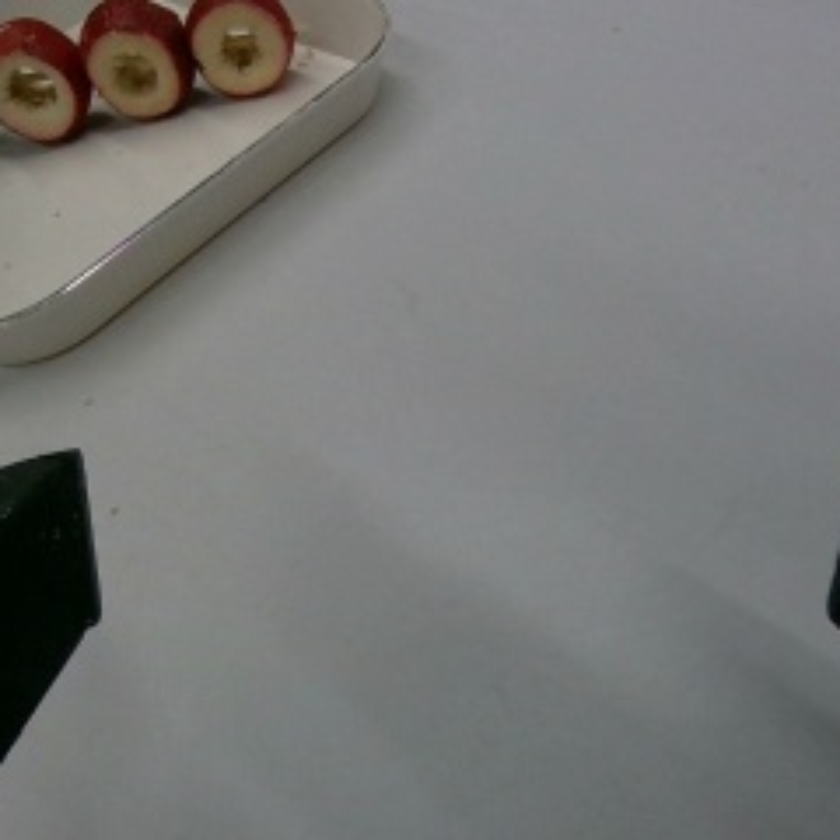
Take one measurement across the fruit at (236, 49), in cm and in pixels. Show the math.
Physical size ≈ 2.6 cm
Endpoints: (194, 49), (292, 49)
Apparent size = 292 - 194 = 98 px
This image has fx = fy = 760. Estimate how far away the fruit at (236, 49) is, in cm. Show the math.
Distance from the camera = focal length × physical size / apparent size = 760 × 2.6 / 98 = 20.2 cm
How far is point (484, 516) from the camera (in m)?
0.133
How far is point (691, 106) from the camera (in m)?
0.190
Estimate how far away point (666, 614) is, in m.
0.118
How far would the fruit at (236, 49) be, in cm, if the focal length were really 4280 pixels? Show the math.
Distance from the camera = focal length × physical size / apparent size = 4280 × 2.6 / 98 = 113.6 cm
